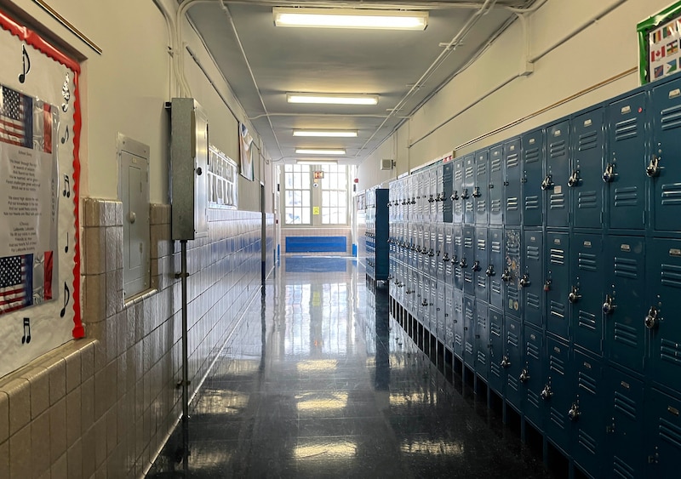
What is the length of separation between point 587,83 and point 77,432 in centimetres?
355

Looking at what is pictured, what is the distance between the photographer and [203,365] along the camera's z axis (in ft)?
15.5

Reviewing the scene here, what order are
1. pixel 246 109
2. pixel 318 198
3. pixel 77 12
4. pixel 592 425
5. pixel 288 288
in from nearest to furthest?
1. pixel 77 12
2. pixel 592 425
3. pixel 246 109
4. pixel 288 288
5. pixel 318 198

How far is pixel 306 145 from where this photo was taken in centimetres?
1284

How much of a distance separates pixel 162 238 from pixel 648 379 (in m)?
2.91

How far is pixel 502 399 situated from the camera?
375 centimetres

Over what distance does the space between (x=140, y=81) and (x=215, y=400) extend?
101 inches

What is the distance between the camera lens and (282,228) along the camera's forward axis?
2053cm

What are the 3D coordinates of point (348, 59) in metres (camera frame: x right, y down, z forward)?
(0.09, -2.08, 5.73)

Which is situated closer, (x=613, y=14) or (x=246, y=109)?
(x=613, y=14)

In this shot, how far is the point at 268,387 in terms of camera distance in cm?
441

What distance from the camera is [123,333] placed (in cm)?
258

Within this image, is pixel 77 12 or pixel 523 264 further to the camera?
pixel 523 264

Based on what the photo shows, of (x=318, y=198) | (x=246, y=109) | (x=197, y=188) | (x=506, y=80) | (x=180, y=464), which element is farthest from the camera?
(x=318, y=198)

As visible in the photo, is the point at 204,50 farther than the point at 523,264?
Yes

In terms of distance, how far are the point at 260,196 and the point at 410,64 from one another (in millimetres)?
6481

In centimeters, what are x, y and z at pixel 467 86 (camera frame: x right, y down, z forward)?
(147, -178, 576)

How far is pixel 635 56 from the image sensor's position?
2.86 m

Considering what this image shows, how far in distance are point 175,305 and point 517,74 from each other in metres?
3.46

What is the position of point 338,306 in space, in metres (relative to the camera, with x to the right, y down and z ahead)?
(-0.04, 1.14, 8.40)

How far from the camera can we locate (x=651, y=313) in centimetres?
211

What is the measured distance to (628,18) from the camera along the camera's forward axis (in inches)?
115

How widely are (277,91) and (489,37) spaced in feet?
11.1
